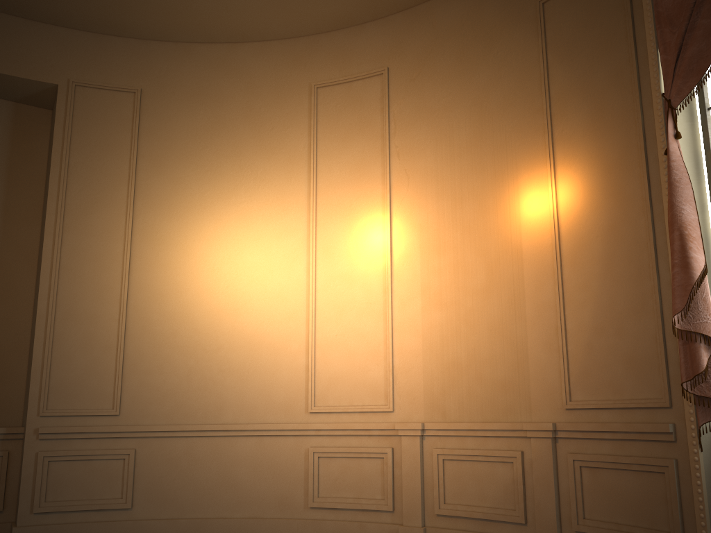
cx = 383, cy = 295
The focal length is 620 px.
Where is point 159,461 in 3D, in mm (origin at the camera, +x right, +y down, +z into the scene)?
(-1772, 1312, 4859)

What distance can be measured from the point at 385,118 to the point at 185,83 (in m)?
1.89

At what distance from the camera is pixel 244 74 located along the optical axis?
5.50m

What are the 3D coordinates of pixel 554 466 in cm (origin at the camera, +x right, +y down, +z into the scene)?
(104, 105, 377)

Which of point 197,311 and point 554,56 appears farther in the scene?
point 197,311

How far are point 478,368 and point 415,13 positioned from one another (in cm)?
298

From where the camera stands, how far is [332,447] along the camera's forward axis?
15.4 feet

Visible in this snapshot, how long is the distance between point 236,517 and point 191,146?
123 inches

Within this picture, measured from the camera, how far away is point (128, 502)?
15.6 feet

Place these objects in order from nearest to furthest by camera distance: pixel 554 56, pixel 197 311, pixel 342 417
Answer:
pixel 554 56 → pixel 342 417 → pixel 197 311

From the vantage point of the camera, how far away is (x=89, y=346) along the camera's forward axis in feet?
16.1

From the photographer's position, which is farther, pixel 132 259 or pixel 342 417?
pixel 132 259

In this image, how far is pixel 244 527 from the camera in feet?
15.5

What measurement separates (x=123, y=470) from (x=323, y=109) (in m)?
3.37

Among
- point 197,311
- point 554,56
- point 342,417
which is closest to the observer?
point 554,56

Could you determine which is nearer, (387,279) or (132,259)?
(387,279)

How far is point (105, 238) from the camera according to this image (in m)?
5.10

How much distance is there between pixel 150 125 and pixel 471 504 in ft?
13.4

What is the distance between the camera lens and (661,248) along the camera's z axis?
3.36m

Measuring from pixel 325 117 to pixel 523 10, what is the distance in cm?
181

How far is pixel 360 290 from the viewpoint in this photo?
489 cm

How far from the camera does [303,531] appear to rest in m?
4.65

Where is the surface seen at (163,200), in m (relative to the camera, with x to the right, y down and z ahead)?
(-1.88, -0.80, 5.26)
